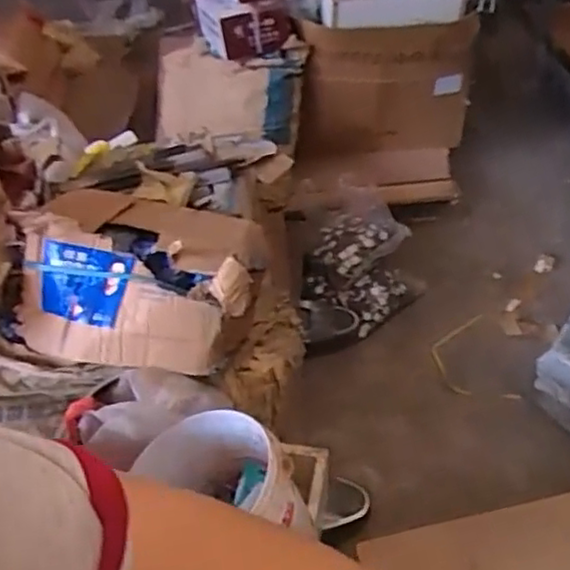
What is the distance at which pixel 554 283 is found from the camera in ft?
6.16

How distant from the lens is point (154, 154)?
5.475ft

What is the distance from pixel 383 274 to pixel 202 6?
36.71 inches

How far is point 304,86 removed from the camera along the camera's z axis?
1.89 m

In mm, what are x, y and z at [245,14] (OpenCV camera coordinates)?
(-103, -720, 1718)

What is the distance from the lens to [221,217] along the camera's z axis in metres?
1.44

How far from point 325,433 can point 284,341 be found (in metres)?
0.39

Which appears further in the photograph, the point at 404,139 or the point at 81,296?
the point at 404,139

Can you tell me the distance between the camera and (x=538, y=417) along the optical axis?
159.1cm

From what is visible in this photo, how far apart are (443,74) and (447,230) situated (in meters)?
0.48

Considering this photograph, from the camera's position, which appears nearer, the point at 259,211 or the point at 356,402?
the point at 356,402

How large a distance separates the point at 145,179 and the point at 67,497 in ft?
4.51

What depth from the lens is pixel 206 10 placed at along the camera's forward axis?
6.044 ft

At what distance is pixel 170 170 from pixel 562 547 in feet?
4.05

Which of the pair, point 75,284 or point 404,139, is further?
point 404,139

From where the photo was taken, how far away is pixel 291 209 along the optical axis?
2.01m

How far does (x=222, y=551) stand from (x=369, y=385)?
4.703 feet

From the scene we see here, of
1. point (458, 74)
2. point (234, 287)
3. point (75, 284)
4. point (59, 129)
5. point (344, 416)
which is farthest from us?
point (59, 129)

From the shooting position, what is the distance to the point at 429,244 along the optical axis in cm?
198.8

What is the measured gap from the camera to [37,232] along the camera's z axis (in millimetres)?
1262

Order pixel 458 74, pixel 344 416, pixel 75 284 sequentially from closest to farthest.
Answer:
pixel 75 284, pixel 344 416, pixel 458 74

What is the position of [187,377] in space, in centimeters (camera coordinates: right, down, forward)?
(-17.5, 16.8, 119.5)

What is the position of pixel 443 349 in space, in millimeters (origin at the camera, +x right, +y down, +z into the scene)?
(440, 180, 1743)
